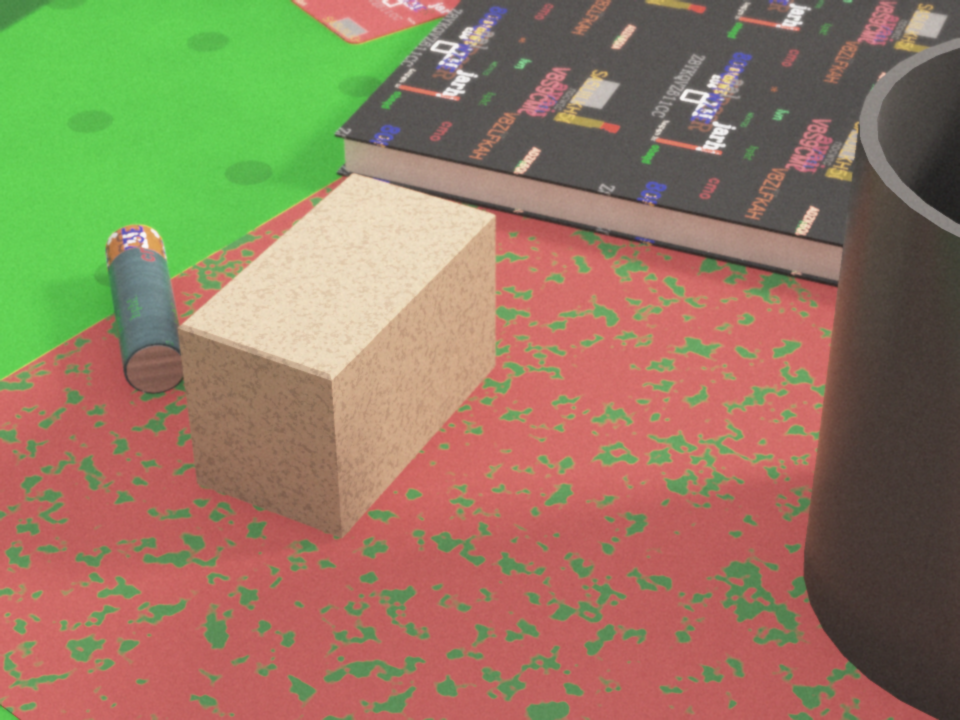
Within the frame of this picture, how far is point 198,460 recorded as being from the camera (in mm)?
408

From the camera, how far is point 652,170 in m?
0.49

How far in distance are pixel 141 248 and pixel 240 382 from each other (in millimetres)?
86

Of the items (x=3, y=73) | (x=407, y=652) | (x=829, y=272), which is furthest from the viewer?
(x=3, y=73)

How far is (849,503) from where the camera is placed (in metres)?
0.35

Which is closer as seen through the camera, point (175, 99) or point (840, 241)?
point (840, 241)

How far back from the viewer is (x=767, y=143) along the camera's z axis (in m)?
0.50

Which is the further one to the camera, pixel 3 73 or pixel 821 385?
pixel 3 73

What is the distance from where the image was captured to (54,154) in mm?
524

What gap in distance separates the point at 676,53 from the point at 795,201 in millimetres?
80

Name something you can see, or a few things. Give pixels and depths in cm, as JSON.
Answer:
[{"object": "box", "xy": [341, 351], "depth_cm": 38.0}]

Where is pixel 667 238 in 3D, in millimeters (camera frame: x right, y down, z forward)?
(47, -30, 484)

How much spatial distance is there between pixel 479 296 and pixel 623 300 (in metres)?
0.05

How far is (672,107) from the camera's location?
51.6 centimetres

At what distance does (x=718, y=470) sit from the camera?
1.367 feet

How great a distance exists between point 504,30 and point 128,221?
12.5 cm

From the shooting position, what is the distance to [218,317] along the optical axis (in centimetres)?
39.0

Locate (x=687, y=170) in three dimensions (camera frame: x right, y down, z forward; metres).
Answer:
(0.052, -0.048, 0.490)
